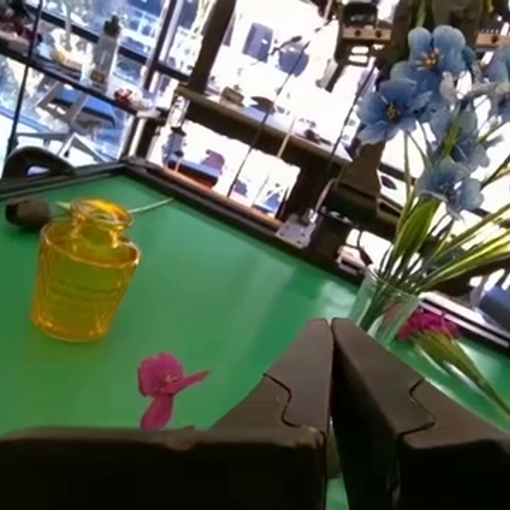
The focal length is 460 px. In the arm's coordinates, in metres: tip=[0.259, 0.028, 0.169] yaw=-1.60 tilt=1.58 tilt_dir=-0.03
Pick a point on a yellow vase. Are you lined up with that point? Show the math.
Yellow vase: pixel (88, 252)
Where the gripper would land if lowered vertically: below the picture
Error right in the picture ≈ -0.113 m
Error up in the picture ≈ 0.219 m
Picture right, in the arm's axes = (cos(yaw), sin(yaw)) = (cos(-1.60), sin(-1.60)) = (-0.029, -1.000)
Picture up, in the arm's axes = (-sin(yaw), cos(yaw)) = (1.000, -0.029)
Move = error right × picture right + error up × picture up = -0.113 × (-0.029, -1.000) + 0.219 × (1.000, -0.029) = (0.222, 0.107) m
Target = tip + move = (0.259, 0.028) + (0.222, 0.107) = (0.481, 0.135) m
Length of the move = √(0.222² + 0.107²) = 0.246 m
Lined up (within 0.02 m)? 0.246 ≥ 0.02, so no
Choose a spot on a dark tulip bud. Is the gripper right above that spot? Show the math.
Dark tulip bud: pixel (27, 211)
Where the gripper would land if lowered vertically: below the picture
Error right in the picture ≈ -0.220 m
Error up in the picture ≈ 0.358 m
Picture right, in the arm's axes = (cos(yaw), sin(yaw)) = (cos(-1.60), sin(-1.60)) = (-0.029, -1.000)
Picture up, in the arm's axes = (-sin(yaw), cos(yaw)) = (1.000, -0.029)
Move = error right × picture right + error up × picture up = -0.220 × (-0.029, -1.000) + 0.358 × (1.000, -0.029) = (0.364, 0.210) m
Target = tip + move = (0.259, 0.028) + (0.364, 0.210) = (0.623, 0.238) m
Length of the move = √(0.364² + 0.210²) = 0.420 m
Lined up (within 0.02 m)? 0.420 ≥ 0.02, so no
